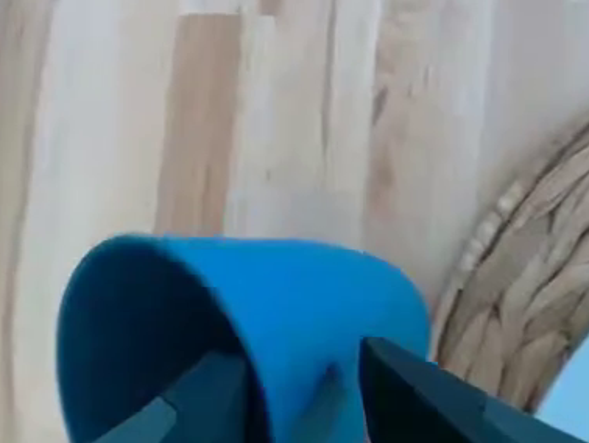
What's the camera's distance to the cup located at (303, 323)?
Approximately 106mm.
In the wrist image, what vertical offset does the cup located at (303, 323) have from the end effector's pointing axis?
9mm up.
